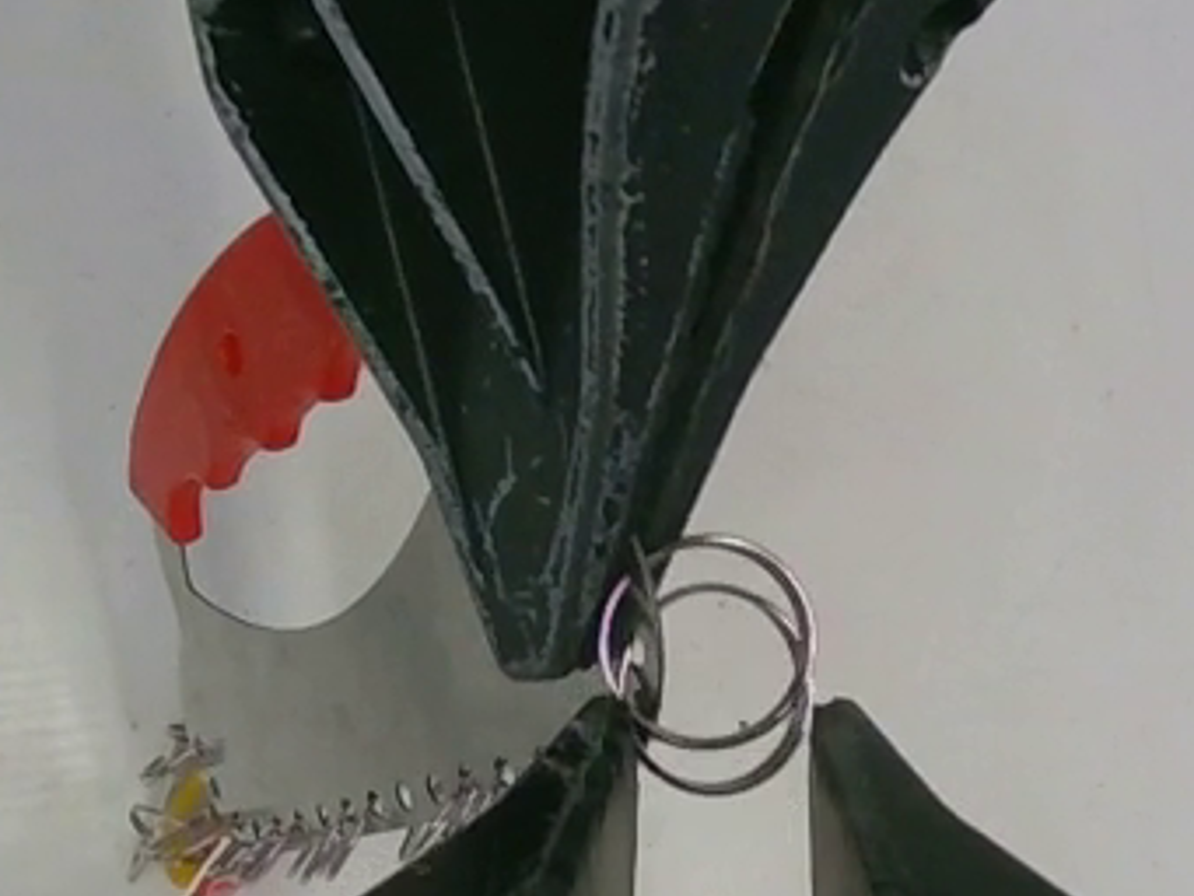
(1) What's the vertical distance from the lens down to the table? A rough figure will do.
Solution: 32cm
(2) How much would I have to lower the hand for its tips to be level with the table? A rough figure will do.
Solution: 20cm
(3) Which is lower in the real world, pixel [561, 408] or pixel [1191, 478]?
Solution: Pixel [1191, 478]
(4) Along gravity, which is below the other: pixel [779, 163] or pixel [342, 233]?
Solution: Pixel [342, 233]
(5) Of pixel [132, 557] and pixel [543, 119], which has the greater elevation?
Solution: Pixel [543, 119]
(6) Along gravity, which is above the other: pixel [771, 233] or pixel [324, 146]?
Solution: Pixel [771, 233]
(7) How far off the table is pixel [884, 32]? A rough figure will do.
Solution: 24cm
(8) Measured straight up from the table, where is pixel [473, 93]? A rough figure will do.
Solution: 21cm
